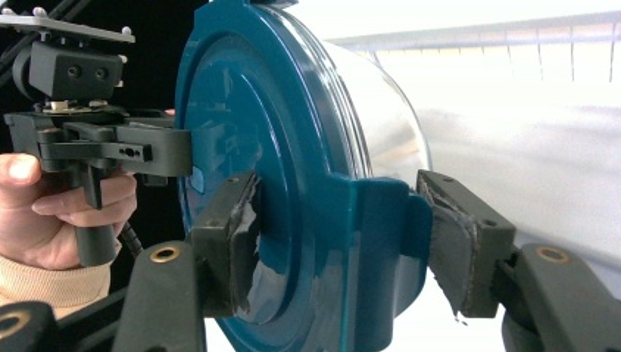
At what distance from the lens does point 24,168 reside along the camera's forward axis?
16.4 cm

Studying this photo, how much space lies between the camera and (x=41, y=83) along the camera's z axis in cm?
19.2

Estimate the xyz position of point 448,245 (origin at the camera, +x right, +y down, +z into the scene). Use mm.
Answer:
(33, 17, 77)

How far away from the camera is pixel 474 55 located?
1.337 ft

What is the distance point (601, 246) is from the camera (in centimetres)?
22.9

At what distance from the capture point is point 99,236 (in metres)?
0.221

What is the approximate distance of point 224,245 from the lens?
67 millimetres

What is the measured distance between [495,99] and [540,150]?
87mm

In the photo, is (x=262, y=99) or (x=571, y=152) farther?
(x=571, y=152)

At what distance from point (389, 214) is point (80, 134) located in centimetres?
17.7

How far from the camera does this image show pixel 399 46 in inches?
18.91

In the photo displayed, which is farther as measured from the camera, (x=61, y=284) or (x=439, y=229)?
(x=61, y=284)

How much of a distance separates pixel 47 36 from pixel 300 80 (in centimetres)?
20.0

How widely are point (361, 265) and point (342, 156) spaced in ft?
0.082

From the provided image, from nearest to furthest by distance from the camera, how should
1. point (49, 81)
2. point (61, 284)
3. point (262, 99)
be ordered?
point (262, 99), point (49, 81), point (61, 284)

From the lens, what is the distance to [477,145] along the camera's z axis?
13.05 inches

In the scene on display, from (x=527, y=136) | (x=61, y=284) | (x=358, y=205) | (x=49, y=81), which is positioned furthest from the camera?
(x=527, y=136)

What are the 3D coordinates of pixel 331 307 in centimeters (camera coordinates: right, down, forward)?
(0.5, 3.2, 7.7)

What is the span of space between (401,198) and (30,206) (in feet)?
0.751

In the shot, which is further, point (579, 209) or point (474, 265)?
point (579, 209)

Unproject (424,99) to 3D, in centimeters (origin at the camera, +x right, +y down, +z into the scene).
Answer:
(14.7, -9.9, 41.2)

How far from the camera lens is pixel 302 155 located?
80 millimetres

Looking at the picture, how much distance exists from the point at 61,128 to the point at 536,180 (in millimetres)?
353
